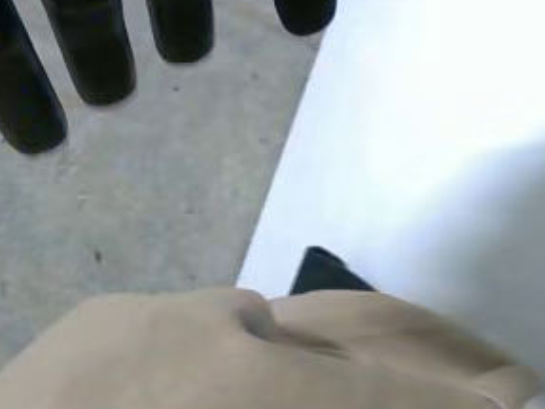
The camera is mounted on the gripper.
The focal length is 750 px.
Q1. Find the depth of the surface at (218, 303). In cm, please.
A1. About 16.1cm.

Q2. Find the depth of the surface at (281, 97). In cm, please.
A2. About 56.7cm.

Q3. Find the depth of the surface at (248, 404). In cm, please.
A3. About 14.1cm.

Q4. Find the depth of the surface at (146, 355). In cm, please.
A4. About 16.2cm.

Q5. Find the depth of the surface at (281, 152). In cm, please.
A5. About 56.7cm.

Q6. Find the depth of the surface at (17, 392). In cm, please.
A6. About 19.8cm.

